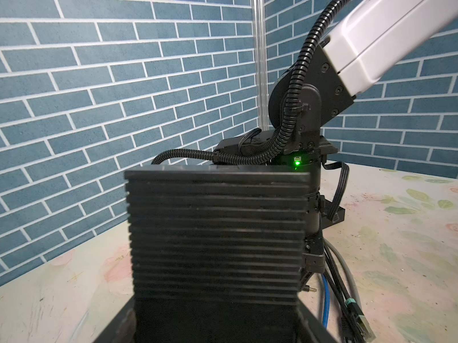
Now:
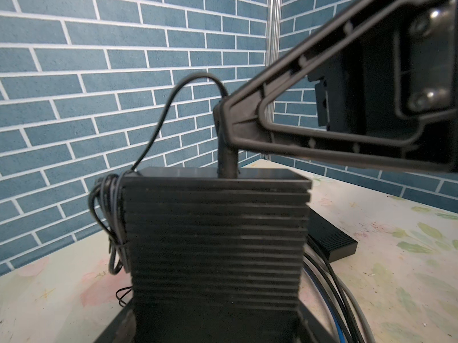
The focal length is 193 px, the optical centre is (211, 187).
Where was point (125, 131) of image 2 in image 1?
[131, 135]
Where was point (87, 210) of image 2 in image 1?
[103, 208]
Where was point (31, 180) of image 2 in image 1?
[56, 184]
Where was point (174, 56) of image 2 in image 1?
[168, 64]
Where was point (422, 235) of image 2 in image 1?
[409, 199]
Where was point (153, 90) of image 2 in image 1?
[152, 96]
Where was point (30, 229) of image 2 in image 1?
[58, 226]
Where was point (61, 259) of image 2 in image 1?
[85, 249]
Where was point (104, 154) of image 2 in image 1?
[114, 157]
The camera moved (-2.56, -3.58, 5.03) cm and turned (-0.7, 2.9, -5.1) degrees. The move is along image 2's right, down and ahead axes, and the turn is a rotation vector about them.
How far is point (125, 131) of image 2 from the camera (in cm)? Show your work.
Match in image 1: (131, 135)
Lens distortion: small
Corrected for the turn = (131, 135) rotated by (0.7, -2.9, 5.1) degrees = (124, 124)
Shift in y = 124 - 131 = -7 px, too small to triangulate
Depth ~ 49.5 cm
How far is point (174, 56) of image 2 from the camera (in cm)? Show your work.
Match in image 1: (168, 64)
Lens distortion: small, but non-square pixels can throw off triangulation
Depth ~ 51.0 cm
